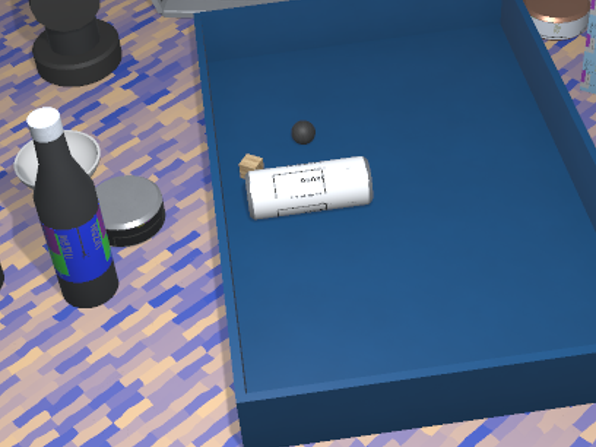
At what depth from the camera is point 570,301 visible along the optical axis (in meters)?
1.138

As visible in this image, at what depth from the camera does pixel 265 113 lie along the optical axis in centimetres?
137.6

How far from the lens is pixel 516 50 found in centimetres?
141.4

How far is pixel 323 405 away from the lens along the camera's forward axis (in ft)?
3.298

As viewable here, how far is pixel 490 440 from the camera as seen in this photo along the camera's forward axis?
103.4 cm

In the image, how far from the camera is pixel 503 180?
1267 millimetres

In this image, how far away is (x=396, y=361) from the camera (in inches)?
43.27

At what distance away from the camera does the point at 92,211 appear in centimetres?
110.0

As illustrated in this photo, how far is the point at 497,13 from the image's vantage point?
146.3 cm
